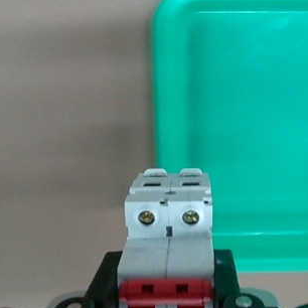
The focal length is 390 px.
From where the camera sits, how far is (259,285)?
414 millimetres

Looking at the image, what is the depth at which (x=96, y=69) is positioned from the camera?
340 millimetres

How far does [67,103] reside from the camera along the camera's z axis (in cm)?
35.3

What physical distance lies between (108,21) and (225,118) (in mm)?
132

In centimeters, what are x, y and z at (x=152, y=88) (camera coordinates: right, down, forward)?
(-0.1, -5.8, 34.2)

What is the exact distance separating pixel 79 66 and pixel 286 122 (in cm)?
19.0

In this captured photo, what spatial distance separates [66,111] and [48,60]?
4.6cm

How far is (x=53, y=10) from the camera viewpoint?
0.32 meters

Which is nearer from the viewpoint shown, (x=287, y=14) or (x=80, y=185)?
(x=287, y=14)

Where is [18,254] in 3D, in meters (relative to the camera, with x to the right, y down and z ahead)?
(-0.137, 0.102, 0.419)

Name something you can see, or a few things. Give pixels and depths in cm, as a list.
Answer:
- circuit breaker (169, 269): 14.4 cm

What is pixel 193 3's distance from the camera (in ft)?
0.97

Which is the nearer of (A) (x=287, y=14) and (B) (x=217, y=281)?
(B) (x=217, y=281)

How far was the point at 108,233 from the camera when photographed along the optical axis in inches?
15.83

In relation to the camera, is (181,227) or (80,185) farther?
(80,185)

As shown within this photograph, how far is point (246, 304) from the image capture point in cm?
11.5

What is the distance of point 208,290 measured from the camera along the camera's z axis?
0.451ft

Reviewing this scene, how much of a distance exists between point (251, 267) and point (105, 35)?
253 millimetres
